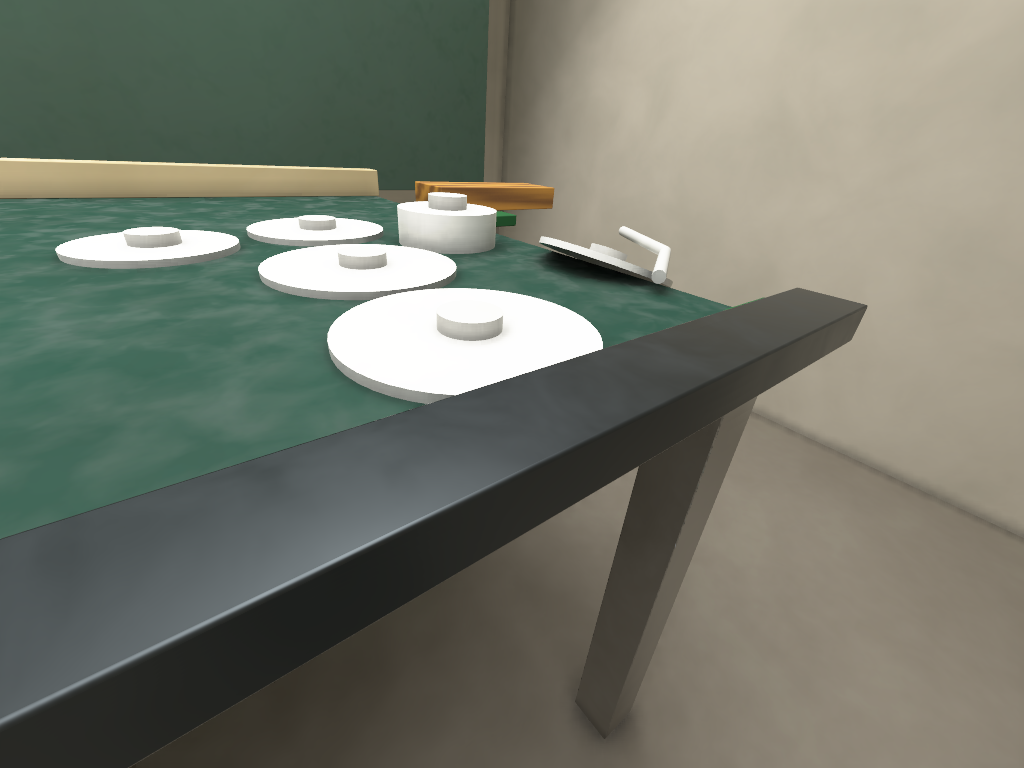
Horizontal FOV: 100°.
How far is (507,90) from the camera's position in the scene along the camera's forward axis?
228.9 cm

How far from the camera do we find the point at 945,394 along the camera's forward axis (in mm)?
1237

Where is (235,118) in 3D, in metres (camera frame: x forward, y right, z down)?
(1.105, -0.716, -0.687)

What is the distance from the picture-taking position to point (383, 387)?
0.841ft

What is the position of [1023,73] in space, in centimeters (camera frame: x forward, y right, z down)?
(99.1, 118.8, -72.1)

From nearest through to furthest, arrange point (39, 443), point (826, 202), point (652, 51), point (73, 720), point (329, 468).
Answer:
point (73, 720), point (329, 468), point (39, 443), point (826, 202), point (652, 51)

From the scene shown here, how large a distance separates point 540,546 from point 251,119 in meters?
1.336

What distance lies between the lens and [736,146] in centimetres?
149.7

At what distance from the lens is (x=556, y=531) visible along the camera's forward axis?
1097mm

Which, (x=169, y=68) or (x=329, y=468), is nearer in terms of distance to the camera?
(x=329, y=468)

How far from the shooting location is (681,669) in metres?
0.821

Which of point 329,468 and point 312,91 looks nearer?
point 329,468

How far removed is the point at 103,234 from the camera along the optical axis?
0.524 m

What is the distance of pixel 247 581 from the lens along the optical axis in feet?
0.358

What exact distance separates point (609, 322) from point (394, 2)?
137.7 centimetres

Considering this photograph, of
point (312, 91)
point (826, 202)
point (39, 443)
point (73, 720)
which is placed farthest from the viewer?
point (826, 202)

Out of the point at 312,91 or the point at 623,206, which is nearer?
the point at 312,91

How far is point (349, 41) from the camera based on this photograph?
118.4 cm

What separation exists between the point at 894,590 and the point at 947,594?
0.126 metres

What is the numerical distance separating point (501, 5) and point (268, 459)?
272.0 centimetres

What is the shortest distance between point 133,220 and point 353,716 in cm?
86.6

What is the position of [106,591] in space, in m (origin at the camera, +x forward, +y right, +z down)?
(0.104, -0.099, 0.051)

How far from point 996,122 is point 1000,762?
1.364 m
